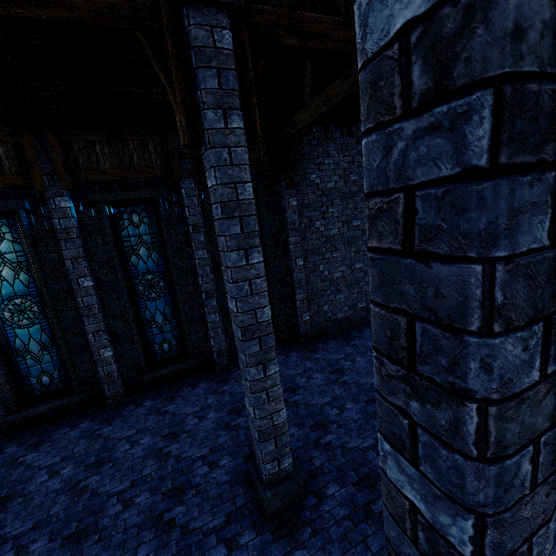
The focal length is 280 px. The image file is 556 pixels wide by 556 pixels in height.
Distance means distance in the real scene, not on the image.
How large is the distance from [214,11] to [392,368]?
393 cm

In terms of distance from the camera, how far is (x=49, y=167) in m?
6.33

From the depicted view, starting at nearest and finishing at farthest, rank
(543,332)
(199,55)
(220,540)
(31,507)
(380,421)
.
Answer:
(543,332), (380,421), (199,55), (220,540), (31,507)

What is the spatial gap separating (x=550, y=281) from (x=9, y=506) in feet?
27.2

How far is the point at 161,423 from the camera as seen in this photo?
6770 millimetres

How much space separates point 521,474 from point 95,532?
20.4 feet

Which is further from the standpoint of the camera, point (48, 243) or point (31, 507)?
point (48, 243)

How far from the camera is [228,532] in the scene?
4219mm

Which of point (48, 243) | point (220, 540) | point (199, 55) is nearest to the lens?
point (199, 55)

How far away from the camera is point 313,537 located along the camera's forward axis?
401cm

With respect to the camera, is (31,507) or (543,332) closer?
(543,332)

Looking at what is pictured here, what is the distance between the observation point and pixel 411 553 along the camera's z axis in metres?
1.19

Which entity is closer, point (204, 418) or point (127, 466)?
point (127, 466)

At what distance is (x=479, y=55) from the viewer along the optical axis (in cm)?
62

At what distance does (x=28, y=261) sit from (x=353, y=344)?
30.9 feet

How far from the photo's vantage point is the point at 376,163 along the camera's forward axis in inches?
36.8

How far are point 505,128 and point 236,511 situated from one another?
578 centimetres

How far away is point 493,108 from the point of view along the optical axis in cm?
63

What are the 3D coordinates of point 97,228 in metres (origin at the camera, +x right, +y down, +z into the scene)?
(-4.61, -1.28, 7.11)

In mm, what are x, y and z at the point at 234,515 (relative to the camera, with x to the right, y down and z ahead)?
(-702, 3799, 4445)

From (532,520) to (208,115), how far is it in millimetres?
3847

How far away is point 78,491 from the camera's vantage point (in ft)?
17.2

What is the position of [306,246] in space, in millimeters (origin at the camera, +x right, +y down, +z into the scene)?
(946, -1062, 9312)
